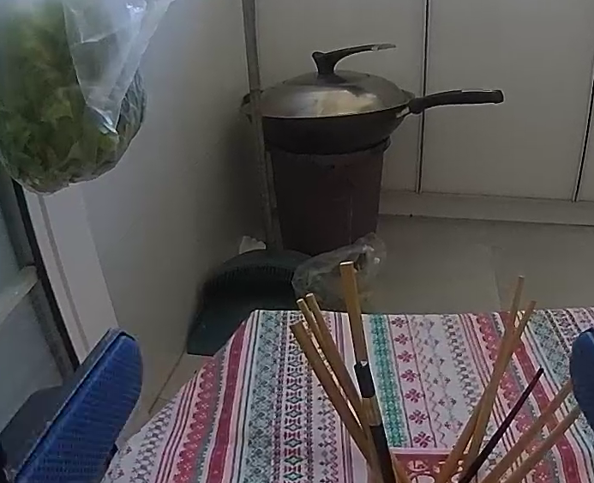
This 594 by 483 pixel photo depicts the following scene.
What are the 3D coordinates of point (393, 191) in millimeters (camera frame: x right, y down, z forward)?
(239, -123, 1300)

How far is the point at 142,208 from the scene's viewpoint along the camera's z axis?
0.770 metres

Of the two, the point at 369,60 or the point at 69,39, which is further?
the point at 369,60

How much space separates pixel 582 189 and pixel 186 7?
1.005 metres

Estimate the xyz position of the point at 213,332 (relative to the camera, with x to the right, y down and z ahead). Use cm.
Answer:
(-15.9, 17.2, 98.1)

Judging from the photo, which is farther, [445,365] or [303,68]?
[303,68]

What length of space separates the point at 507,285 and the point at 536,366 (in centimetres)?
60.2

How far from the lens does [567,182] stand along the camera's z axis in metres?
1.174

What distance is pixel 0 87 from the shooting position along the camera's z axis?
0.789 ft

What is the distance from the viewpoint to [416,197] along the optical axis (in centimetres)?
129.2

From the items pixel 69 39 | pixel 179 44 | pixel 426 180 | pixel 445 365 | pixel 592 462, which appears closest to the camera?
pixel 69 39

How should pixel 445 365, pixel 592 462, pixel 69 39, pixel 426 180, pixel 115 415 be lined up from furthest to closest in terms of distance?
pixel 426 180 → pixel 445 365 → pixel 592 462 → pixel 69 39 → pixel 115 415

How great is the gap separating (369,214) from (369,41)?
0.390 meters

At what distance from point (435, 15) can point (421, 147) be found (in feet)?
1.036

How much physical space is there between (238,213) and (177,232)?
1.006 feet

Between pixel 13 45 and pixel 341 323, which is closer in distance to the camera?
pixel 13 45

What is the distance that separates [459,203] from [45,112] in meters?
1.162

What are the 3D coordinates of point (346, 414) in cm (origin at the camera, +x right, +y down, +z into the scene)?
(2.8, 10.6, 31.0)

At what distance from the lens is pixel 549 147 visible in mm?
1143

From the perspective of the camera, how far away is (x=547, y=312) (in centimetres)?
57.9

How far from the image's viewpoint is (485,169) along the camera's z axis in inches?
47.69

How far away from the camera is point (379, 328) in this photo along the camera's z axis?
23.14 inches

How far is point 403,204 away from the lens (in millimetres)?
1313
